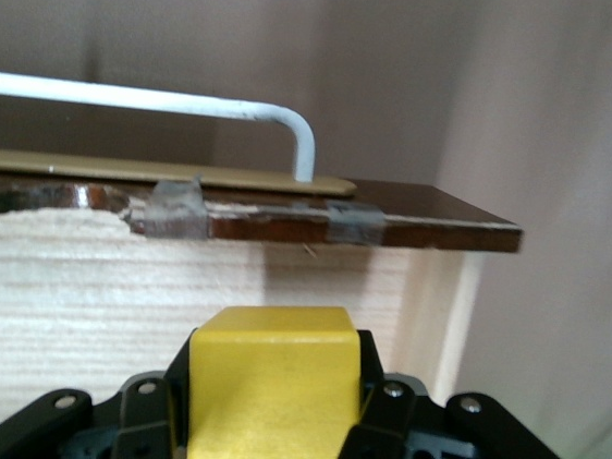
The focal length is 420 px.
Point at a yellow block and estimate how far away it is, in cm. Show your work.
Position in the image: (277, 369)
Opposite edges: (191, 383), (358, 383)
Apparent span = 358 − 191 = 167 px
Actual span ≈ 4.9 cm
Distance from the camera = focal length × actual span / apparent span = 420 × 4.9 / 167 = 12.3 cm
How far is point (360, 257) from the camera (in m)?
0.230
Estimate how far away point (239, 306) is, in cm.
16.3
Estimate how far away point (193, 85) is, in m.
0.293
